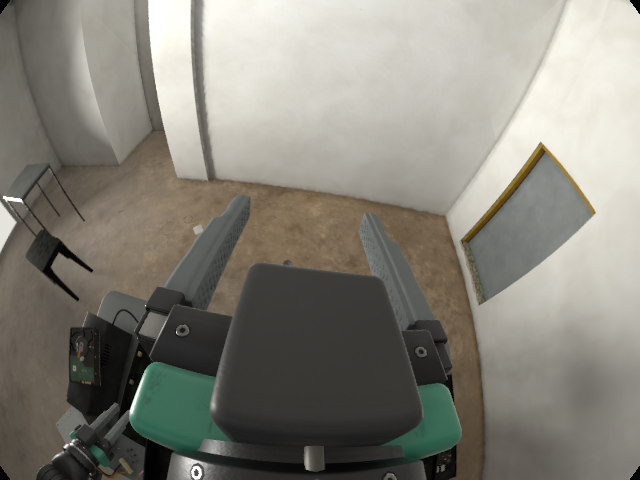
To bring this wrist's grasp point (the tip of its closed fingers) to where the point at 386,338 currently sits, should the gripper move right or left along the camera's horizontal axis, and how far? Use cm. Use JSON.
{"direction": "right", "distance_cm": 2.1}

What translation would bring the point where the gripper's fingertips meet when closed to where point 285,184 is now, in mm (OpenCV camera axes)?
(-292, -467, 1846)

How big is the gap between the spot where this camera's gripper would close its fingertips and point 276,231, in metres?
1.611

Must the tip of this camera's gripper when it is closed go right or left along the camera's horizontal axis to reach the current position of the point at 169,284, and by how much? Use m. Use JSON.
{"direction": "left", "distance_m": 0.048}

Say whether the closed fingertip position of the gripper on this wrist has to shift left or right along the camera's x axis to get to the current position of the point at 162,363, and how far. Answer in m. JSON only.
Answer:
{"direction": "left", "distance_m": 0.029}

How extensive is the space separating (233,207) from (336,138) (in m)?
1.662

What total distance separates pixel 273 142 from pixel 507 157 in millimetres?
1829

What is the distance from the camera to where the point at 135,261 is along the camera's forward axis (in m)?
1.371

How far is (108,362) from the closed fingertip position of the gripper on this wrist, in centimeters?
68.0

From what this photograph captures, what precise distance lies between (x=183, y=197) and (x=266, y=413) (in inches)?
84.95

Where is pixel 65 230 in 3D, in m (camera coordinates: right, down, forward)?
(-2.472, -0.092, 1.325)

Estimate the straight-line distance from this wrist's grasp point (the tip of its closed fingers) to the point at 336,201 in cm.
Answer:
190.6

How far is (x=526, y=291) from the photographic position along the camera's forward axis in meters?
1.085

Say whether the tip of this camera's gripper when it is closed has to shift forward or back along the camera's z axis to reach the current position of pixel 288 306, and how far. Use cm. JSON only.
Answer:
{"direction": "back", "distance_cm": 12.7}

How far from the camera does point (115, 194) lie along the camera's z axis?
1.676 metres

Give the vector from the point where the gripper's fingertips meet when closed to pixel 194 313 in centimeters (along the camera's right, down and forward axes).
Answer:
(-2.6, 3.9, -10.9)

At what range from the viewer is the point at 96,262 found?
4.175 feet

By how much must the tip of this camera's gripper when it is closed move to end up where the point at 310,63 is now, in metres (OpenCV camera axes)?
(-0.049, -1.070, 1.005)

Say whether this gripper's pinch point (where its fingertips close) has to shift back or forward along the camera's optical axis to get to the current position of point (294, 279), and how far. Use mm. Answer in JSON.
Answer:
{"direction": "back", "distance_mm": 120}

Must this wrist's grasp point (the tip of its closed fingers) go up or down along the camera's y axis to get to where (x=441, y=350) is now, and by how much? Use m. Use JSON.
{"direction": "down", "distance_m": 0.059}
